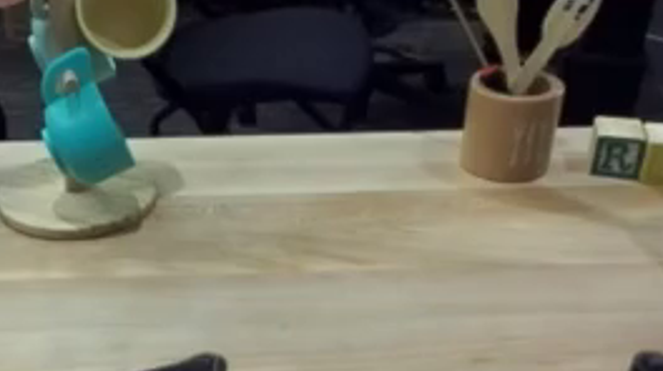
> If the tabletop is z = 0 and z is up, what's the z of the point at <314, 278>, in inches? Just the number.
0.0
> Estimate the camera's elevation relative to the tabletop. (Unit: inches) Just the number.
11.6
